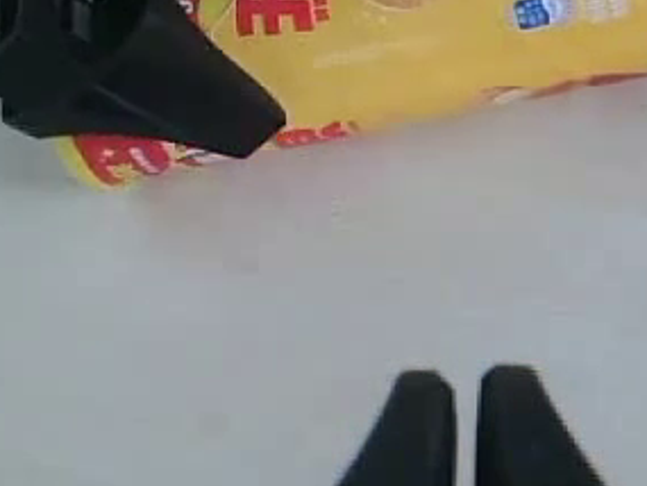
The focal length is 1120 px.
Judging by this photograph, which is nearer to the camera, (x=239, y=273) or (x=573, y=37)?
(x=573, y=37)

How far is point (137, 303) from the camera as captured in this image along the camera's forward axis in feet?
1.35

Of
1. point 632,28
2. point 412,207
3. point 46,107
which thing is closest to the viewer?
point 46,107

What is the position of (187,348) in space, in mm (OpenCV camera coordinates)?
(-45, 35, 393)

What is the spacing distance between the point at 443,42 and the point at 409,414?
0.27 m

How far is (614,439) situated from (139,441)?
0.15 m

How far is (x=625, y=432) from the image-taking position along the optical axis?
0.33 metres

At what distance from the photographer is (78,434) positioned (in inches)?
15.30

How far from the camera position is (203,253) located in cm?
41.3

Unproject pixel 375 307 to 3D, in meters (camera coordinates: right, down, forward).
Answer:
(0.018, 0.022, 0.378)

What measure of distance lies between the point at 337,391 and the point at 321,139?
0.306 feet

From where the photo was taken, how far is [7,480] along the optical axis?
0.39 meters

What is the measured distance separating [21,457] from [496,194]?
17.9 centimetres

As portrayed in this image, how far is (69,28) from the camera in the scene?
0.30 m

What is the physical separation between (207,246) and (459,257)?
95mm

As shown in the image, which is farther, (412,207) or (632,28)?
(412,207)

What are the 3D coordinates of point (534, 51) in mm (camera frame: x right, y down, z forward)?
(69, -63, 362)

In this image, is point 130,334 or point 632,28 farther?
point 130,334

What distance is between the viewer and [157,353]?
396mm

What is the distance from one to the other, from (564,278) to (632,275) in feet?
0.07

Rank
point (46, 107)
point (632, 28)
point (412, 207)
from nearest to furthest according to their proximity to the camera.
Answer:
1. point (46, 107)
2. point (632, 28)
3. point (412, 207)

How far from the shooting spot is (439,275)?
1.235 feet

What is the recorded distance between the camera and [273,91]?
1.245 ft
